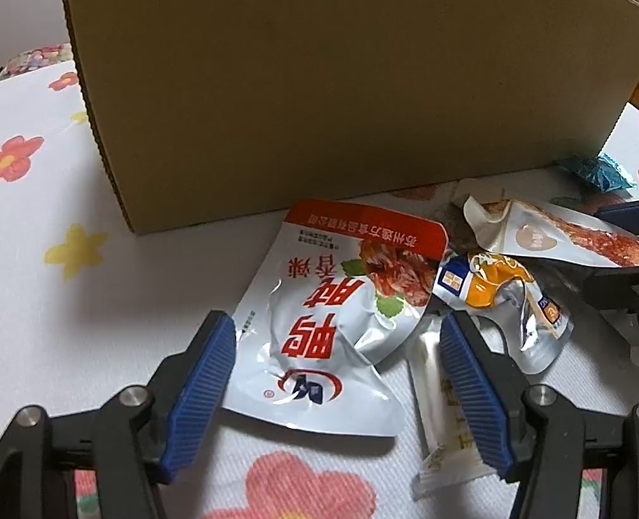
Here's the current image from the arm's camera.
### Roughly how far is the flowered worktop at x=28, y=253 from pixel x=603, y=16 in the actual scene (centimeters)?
Approx. 30.0 cm.

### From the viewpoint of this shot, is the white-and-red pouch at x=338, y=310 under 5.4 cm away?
No.

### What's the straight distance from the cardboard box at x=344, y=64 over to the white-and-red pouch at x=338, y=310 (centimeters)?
Approx. 8.4 cm.

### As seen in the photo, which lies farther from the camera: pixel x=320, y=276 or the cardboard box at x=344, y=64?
Pixel x=320, y=276.

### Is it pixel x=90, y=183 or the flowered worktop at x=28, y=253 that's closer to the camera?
The flowered worktop at x=28, y=253.

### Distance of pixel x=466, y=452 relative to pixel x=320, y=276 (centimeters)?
Approx. 8.0 cm.

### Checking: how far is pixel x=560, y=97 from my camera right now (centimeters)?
Approx. 16.2 cm.

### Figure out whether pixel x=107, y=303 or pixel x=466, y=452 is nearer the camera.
Pixel x=466, y=452.

